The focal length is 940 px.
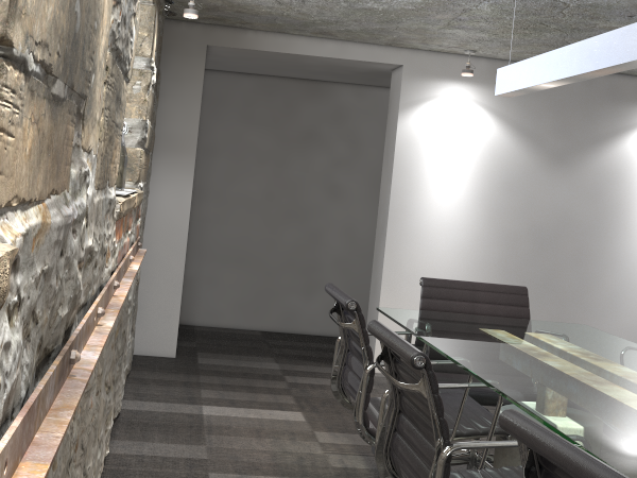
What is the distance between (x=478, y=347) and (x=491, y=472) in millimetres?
554

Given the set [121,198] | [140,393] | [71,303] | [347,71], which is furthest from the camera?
[347,71]

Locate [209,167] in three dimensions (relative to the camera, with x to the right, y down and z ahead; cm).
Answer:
(-86, -56, 737)

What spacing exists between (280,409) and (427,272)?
5.64 feet

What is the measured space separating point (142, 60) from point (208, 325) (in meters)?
3.26

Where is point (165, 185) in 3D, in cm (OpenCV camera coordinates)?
(-98, -34, 598)

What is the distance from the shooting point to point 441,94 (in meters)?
6.21

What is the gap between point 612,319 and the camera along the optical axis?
6.48 m

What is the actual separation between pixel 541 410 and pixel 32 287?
1327 mm

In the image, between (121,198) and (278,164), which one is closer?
(121,198)

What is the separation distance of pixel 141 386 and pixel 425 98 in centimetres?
261

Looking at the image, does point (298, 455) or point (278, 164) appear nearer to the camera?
point (298, 455)

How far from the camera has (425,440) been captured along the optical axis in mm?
2277

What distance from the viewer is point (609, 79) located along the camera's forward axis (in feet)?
20.9

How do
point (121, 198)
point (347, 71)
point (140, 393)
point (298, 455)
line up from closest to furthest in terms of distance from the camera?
point (121, 198) → point (298, 455) → point (140, 393) → point (347, 71)

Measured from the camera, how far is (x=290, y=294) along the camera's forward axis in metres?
7.53

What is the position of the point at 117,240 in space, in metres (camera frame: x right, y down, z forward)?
(-0.65, 0.00, 3.04)

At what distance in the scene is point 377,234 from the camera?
649 cm

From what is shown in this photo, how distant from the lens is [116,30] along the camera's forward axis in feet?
7.29

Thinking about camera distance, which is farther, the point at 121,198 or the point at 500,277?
the point at 500,277

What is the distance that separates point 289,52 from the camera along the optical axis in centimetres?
604

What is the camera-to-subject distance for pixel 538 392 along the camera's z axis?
2427 mm

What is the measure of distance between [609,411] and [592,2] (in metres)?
2.58
